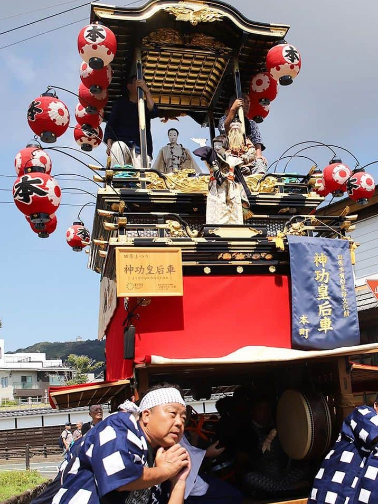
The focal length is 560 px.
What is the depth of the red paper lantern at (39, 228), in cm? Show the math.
Opposite edges: (26, 220), (57, 220)
Actual span: about 36.8 cm
Span in the image = 57 - 26 = 31 px
Depth = focal length * actual span / span in the image = 560 * 36.8 / 31 = 664.8 cm
